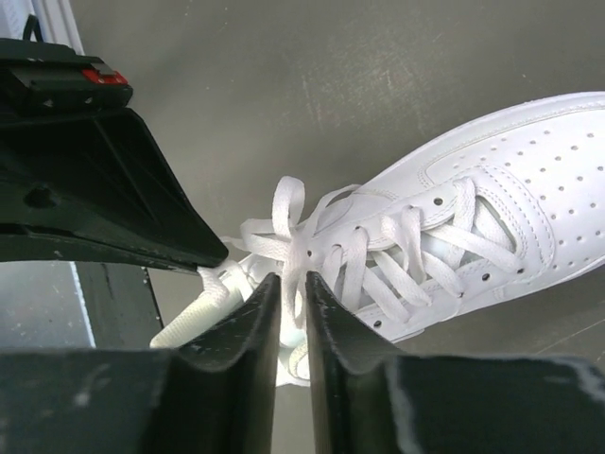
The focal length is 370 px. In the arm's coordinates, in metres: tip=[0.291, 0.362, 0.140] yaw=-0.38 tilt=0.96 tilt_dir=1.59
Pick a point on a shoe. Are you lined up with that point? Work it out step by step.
Shoe: at (488, 217)
Going straight down, the gripper lands at: (304, 277)
Gap right in the image ≈ 0.069 m
Gap up in the image ≈ 0.027 m
Image right, in the arm's axes = (cos(yaw), sin(yaw)) = (cos(-0.38), sin(-0.38)) = (0.929, -0.371)
Image up, in the arm's axes = (-sin(yaw), cos(yaw)) = (0.371, 0.929)
Move = gap right · image right + gap up · image up = 0.069 · (0.929, -0.371) + 0.027 · (0.371, 0.929) = (0.074, -0.001) m
Goal = tip + move = (0.291, 0.362) + (0.074, -0.001) = (0.365, 0.361) m
Distance to move = √(0.074² + (-0.001)²) = 0.074 m
Lined up (within 0.02 m)? 0.074 ≥ 0.02, so no
